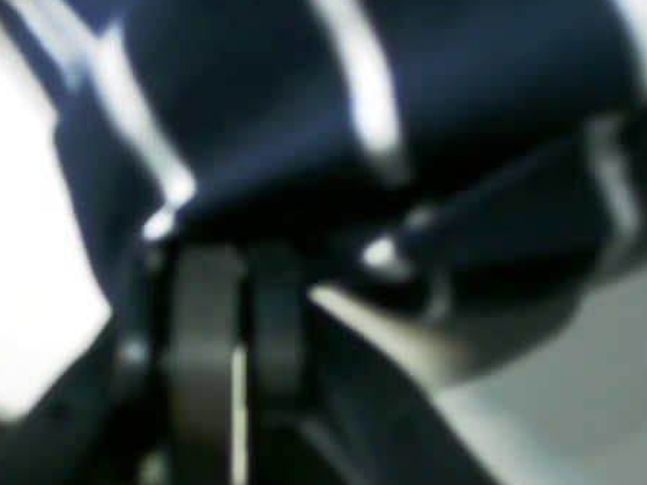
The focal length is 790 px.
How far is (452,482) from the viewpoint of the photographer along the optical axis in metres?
0.071

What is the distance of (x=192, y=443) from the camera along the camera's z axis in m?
0.089

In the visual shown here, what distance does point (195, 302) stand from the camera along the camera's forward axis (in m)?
0.094

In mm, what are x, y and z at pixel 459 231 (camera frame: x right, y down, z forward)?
(18, -1, 115)

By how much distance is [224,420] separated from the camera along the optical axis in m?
0.088

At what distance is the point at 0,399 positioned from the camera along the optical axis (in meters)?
0.193

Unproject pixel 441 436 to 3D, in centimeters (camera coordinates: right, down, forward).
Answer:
(1.1, 1.9, 7.7)

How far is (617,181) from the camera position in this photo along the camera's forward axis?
11.7 cm

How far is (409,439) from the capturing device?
77 millimetres

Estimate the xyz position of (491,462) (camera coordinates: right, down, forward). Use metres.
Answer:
(0.031, 0.042, 0.149)

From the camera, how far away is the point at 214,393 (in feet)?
0.289

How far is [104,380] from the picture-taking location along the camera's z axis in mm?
86
